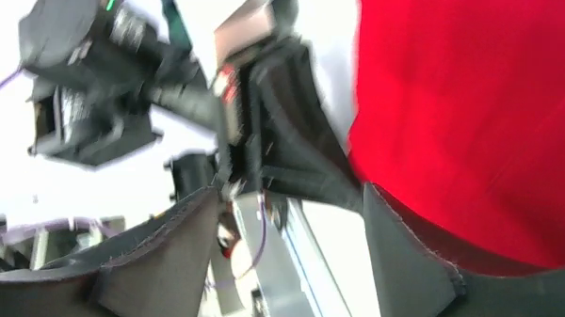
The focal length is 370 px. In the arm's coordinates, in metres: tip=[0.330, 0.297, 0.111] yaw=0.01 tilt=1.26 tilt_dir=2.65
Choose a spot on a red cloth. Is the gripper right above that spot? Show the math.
Red cloth: pixel (477, 127)
Spot straight below the gripper: (444, 161)
Offset right in the picture ≈ 0.015 m
Offset up in the picture ≈ 0.022 m
Picture right, in the arm's axes = (cos(yaw), sin(yaw)) = (cos(0.01), sin(0.01)) = (1.000, 0.010)
Picture up, in the arm's axes = (-sin(yaw), cos(yaw)) = (-0.010, 1.000)
Move = offset right · picture right + offset up · picture up = 0.015 · (1.000, 0.010) + 0.022 · (-0.010, 1.000) = (0.015, 0.022) m
New position = tip + move = (0.330, 0.297) + (0.015, 0.022) = (0.345, 0.319) m
Distance to move = √(0.015² + 0.022²) = 0.027 m
Lined up (within 0.02 m)? 0.027 ≥ 0.02, so no
